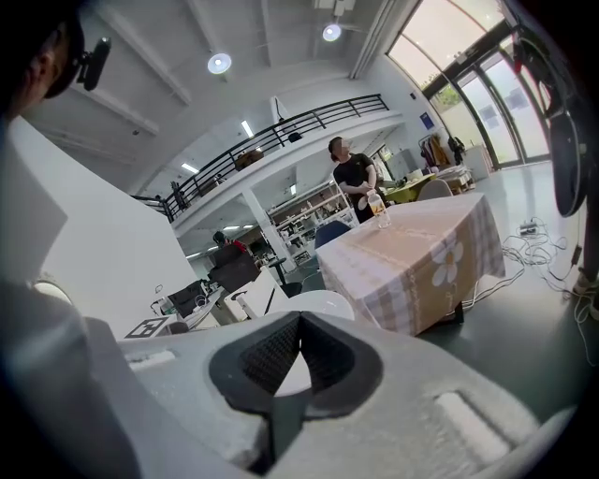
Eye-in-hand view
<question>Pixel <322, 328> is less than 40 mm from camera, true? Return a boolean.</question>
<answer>false</answer>
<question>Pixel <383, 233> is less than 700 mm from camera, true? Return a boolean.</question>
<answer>true</answer>
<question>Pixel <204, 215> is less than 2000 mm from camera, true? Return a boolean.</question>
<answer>false</answer>
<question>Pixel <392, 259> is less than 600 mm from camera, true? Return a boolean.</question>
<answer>true</answer>
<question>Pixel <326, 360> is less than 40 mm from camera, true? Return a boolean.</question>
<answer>false</answer>
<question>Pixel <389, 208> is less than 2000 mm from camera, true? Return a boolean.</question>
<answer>true</answer>
